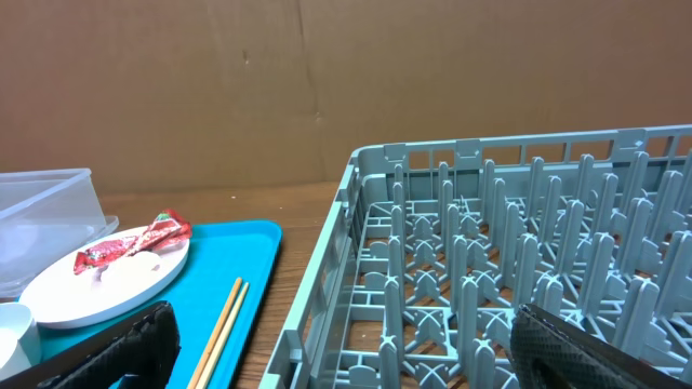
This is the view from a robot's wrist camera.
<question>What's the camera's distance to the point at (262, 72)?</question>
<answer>582 mm.</answer>
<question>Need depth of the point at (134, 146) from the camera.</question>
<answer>675 mm.</answer>
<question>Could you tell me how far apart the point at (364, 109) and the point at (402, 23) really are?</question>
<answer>141 mm.</answer>
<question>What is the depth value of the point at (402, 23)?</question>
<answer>522 mm.</answer>
